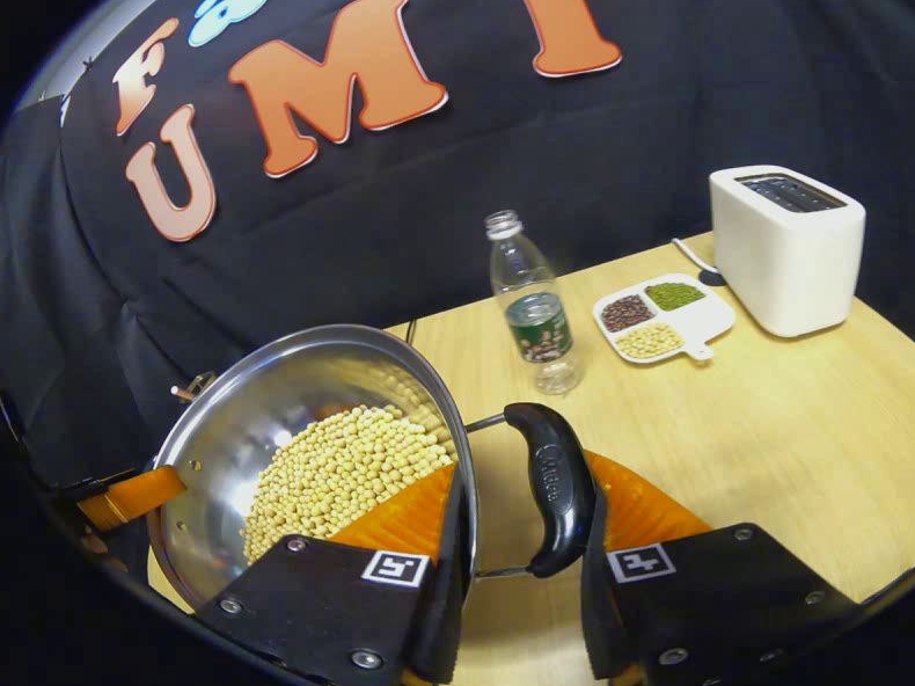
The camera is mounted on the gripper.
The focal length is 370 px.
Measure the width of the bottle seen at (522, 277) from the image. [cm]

5.5 centimetres.

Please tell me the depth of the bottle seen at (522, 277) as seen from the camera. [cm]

34.2 centimetres.

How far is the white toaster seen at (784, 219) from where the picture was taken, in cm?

28.7 centimetres.

